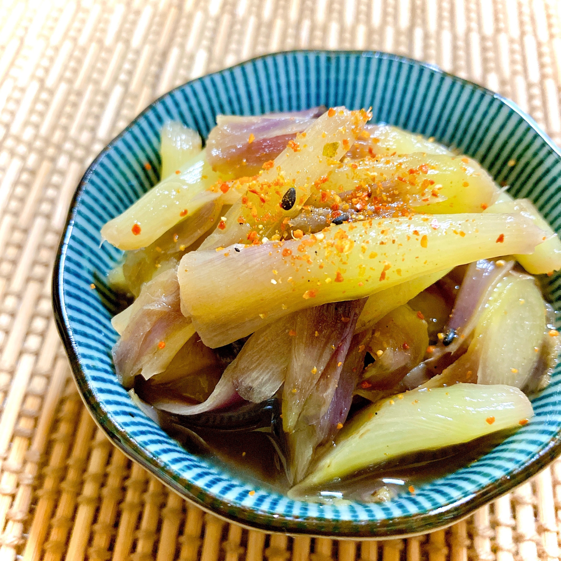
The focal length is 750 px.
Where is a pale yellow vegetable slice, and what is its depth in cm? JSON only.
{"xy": [335, 267], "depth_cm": 11.8}
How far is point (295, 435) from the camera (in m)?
0.126
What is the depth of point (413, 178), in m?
0.129
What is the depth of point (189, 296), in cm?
12.2
